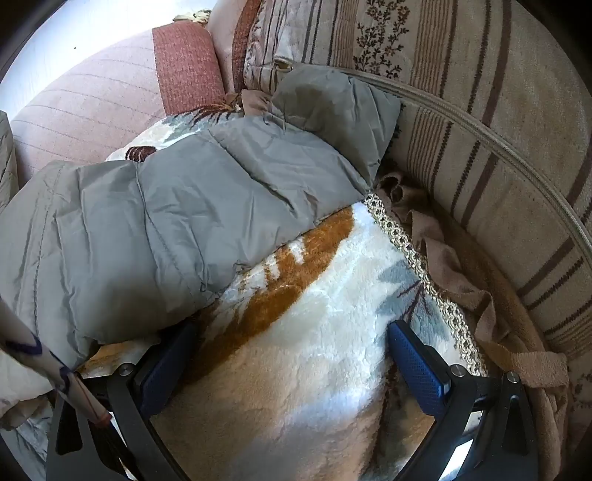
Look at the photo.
What distance separates the spot at (322, 386) from the camera? Use cm. Return JSON.
=> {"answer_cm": 9.3}
How far away does the spot at (420, 317) sit from the point where this was shot? Use cm. Return JSON.
=> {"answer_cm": 11.1}
Quick one: depth of the spot at (106, 253)? Use cm. Return JSON.
=> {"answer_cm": 8.0}
Where along the depth axis is the spot at (409, 349), counting from the camera? Use cm. Return JSON.
=> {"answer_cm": 8.4}
If you measured straight from the spot at (322, 386) to the spot at (144, 332) with a ruler, what would you get? Use cm. Return JSON.
=> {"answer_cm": 8.8}
In this picture, how far from the camera is the spot at (482, 213)? Use cm. Return JSON.
=> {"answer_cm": 10.5}
how far is it the spot at (420, 317) to the spot at (409, 349)
Use cm. Return JSON.
=> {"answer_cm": 3.4}
